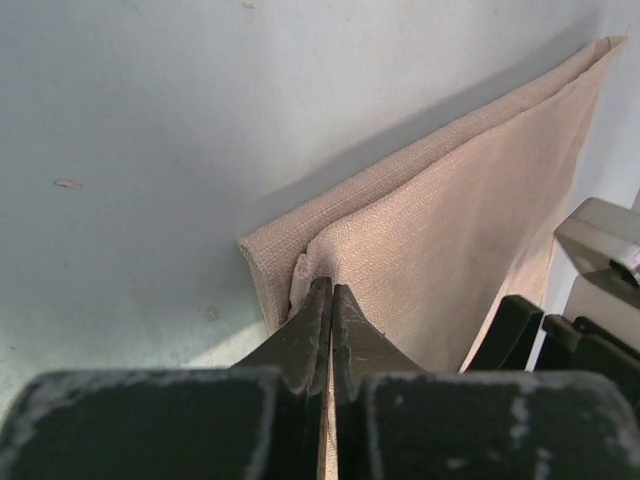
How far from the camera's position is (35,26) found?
7.4 cm

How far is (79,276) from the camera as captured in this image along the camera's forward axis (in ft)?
0.311

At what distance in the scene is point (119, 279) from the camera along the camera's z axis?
101 mm

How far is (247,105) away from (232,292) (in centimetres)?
5.2

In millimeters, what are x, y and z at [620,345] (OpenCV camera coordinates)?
(136, 48, 187)

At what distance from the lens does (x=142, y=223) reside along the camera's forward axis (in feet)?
0.328

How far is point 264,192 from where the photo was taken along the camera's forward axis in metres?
0.120

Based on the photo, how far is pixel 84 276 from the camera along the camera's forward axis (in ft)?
0.313

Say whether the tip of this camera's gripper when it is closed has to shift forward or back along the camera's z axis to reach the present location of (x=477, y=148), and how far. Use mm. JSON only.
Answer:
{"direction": "forward", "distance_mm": 22}

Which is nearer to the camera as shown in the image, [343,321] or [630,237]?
[343,321]

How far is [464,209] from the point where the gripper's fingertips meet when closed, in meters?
0.075

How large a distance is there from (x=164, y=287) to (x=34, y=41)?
0.192 ft

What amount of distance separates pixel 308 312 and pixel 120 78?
0.068 metres

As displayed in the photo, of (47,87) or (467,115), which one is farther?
(467,115)

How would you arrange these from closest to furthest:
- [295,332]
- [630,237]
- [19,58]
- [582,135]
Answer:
[19,58] → [295,332] → [630,237] → [582,135]

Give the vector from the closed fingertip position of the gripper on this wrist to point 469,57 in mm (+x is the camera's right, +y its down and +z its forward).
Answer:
(53, -88, 12)

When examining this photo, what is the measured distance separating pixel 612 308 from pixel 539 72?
0.383 feet

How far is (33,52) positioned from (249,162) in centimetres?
5.0

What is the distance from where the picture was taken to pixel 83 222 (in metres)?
0.091

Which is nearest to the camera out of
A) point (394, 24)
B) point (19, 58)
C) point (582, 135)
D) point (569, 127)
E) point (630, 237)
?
point (19, 58)

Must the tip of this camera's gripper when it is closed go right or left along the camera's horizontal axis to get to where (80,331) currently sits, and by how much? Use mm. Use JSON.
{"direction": "left", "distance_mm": 59}

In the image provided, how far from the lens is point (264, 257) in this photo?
4.81 inches

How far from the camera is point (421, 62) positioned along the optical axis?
14.4cm

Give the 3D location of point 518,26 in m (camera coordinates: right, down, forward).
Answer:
(0.084, -0.090, 0.177)

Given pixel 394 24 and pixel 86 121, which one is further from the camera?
pixel 394 24

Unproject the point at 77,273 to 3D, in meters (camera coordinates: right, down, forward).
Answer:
(-0.052, 0.007, 0.094)

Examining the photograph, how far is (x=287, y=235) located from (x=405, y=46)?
7.1 centimetres
